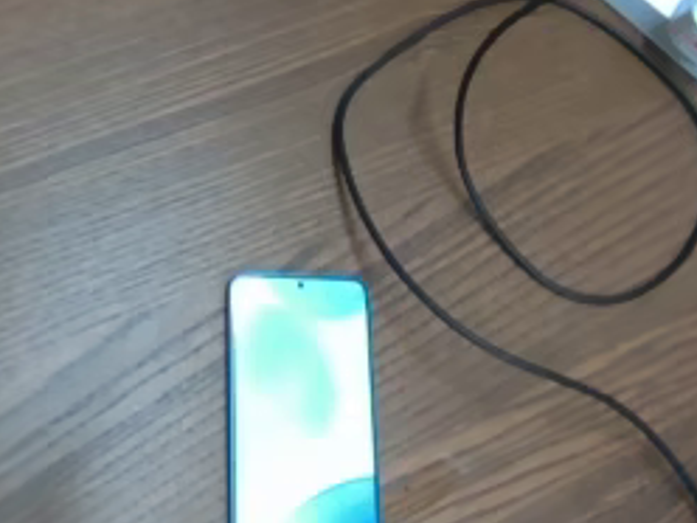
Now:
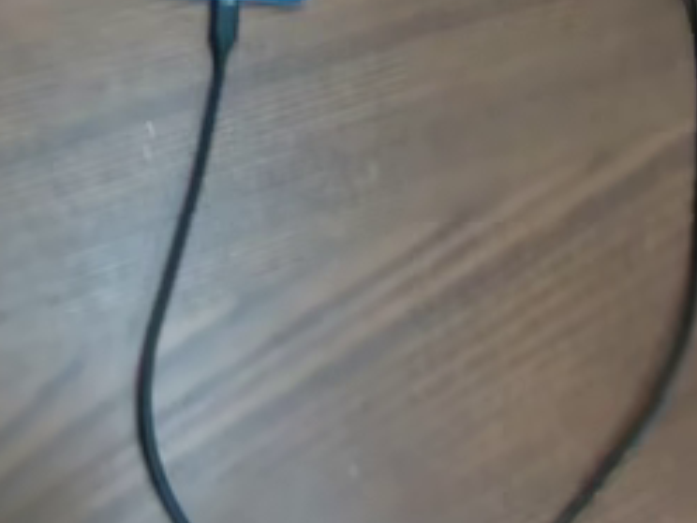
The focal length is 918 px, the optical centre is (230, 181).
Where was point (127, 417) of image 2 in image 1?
out of view
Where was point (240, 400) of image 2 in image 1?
out of view
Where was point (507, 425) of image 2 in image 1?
out of view
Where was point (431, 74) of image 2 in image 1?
out of view
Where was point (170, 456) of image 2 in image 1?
out of view
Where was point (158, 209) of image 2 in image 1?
out of view
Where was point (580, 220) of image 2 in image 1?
out of view
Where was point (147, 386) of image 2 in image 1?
out of view
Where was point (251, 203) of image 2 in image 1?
out of view
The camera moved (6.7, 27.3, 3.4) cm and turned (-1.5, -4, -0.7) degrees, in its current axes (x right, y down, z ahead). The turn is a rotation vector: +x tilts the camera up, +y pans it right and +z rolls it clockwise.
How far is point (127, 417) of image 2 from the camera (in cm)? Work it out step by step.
Same point in image 1: out of view, so can't triangulate
Estimated depth ≈ 35.5 cm
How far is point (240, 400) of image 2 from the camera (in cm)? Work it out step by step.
Same point in image 1: out of view, so can't triangulate
Estimated depth ≈ 36.6 cm
